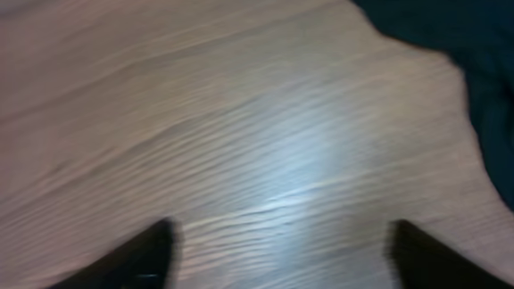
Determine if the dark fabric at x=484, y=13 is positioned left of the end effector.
No
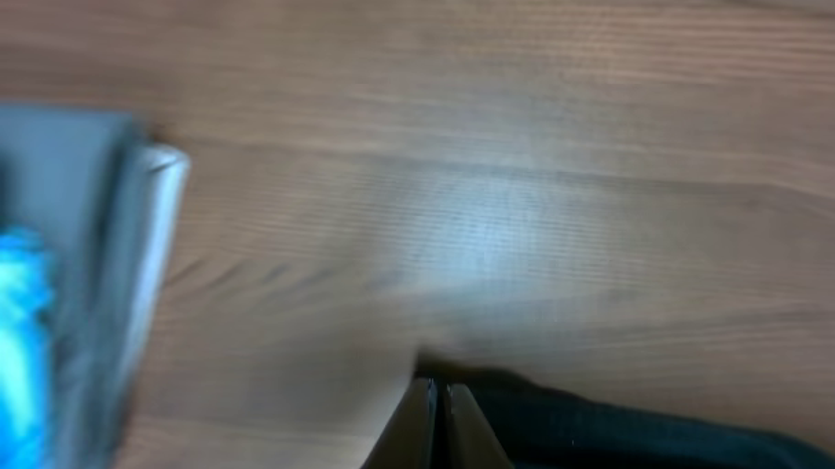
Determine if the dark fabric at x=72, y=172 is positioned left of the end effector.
Yes
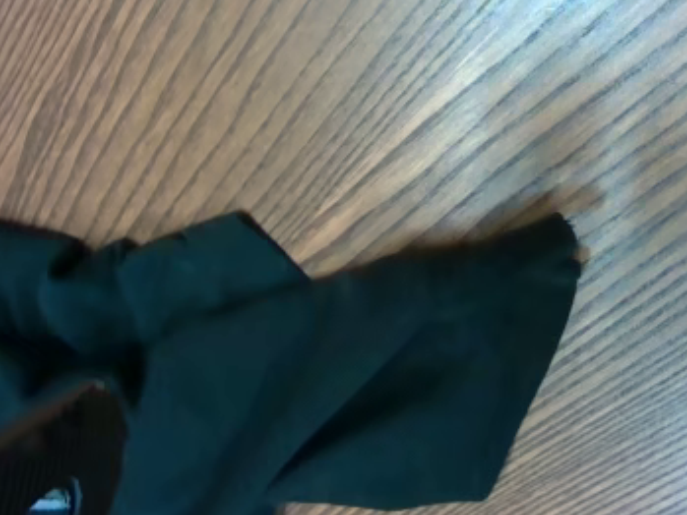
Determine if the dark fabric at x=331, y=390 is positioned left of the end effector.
Yes
